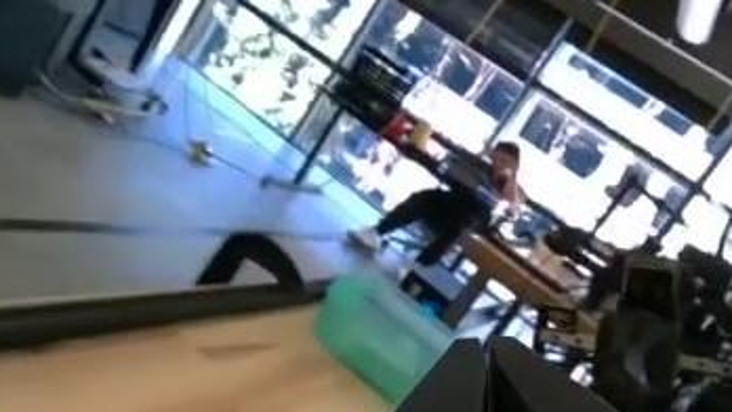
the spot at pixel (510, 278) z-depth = 2.03 m
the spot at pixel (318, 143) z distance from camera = 4.69 m
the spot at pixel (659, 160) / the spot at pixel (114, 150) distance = 3.13 m
